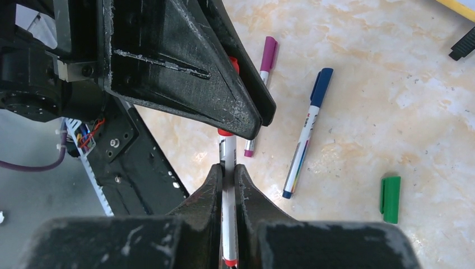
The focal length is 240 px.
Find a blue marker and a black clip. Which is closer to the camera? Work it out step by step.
Blue marker: at (307, 131), depth ≈ 24.9 cm
Black clip: at (462, 49), depth ≈ 19.8 cm
Depths: 19.8 < 24.9
Closer to the camera: black clip
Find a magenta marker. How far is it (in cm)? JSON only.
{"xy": [269, 54], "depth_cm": 27.8}
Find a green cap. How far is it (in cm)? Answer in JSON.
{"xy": [391, 199], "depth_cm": 21.1}
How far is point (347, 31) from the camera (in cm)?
25.5
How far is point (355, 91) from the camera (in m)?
0.244
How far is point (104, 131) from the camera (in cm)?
37.5
